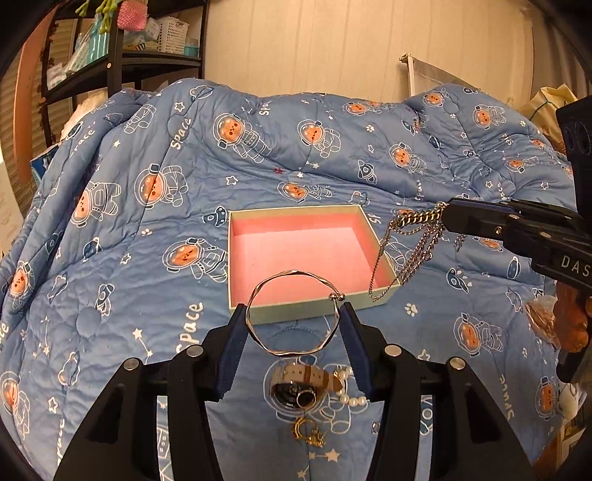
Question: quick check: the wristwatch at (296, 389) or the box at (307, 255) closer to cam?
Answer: the wristwatch

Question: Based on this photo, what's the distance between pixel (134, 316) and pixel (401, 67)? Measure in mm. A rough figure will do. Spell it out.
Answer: one thousand five hundred sixty-nine millimetres

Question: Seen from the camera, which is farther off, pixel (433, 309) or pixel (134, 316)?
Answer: pixel (433, 309)

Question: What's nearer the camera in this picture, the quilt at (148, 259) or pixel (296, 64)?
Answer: the quilt at (148, 259)

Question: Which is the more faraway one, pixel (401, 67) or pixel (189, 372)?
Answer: pixel (401, 67)

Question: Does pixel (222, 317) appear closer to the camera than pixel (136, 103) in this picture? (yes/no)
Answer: yes

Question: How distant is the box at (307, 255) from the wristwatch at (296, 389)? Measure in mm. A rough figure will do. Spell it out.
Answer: one hundred ninety millimetres

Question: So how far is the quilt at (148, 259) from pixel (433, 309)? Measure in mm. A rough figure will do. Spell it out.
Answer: four hundred thirty-four millimetres

